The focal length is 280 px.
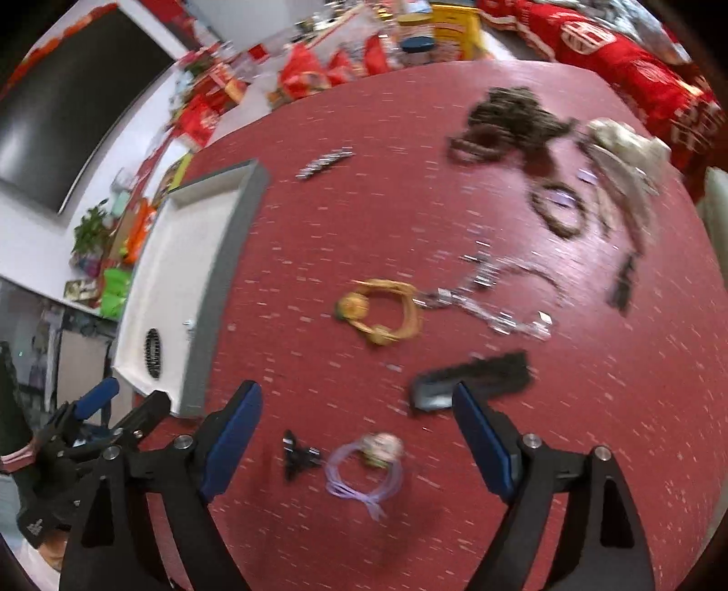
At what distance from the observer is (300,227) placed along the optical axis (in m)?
0.260

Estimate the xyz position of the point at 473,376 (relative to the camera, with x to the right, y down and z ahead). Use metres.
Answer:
(0.076, 0.043, 0.167)

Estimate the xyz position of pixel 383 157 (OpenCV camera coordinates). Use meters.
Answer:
(0.028, -0.156, 0.253)

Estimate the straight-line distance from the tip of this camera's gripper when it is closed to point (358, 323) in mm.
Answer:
82

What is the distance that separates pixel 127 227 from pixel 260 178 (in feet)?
4.991

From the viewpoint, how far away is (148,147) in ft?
4.743

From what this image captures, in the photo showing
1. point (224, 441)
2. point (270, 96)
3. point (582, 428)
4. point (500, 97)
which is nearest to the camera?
point (224, 441)

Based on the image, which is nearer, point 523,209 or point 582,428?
point 582,428

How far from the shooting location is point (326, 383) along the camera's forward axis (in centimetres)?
20.6

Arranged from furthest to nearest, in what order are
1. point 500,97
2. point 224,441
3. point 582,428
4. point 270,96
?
point 270,96 → point 500,97 → point 582,428 → point 224,441

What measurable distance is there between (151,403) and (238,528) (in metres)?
0.166

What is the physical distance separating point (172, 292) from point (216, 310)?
0.120m

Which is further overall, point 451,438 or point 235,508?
point 235,508

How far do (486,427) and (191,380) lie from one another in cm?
24.5

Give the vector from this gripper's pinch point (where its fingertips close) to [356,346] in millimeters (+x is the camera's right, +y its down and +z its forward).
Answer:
(-1, -10, 77)

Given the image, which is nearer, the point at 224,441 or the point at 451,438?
the point at 224,441

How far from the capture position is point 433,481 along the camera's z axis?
0.159 metres

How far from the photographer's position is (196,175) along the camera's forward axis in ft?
1.285

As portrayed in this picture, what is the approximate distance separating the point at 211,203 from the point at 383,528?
416 millimetres

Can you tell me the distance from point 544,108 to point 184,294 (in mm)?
489

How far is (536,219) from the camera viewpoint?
183 mm

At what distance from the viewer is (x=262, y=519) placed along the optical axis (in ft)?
0.620

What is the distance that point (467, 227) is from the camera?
0.663ft

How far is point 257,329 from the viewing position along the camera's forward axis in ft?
0.799

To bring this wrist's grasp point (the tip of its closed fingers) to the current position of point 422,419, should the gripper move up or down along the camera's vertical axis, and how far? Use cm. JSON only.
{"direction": "down", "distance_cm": 3.7}

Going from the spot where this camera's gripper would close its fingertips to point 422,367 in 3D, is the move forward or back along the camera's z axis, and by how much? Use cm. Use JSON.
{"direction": "forward", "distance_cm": 5.7}

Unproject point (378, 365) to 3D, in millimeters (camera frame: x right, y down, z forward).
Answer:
(16, 39, 197)
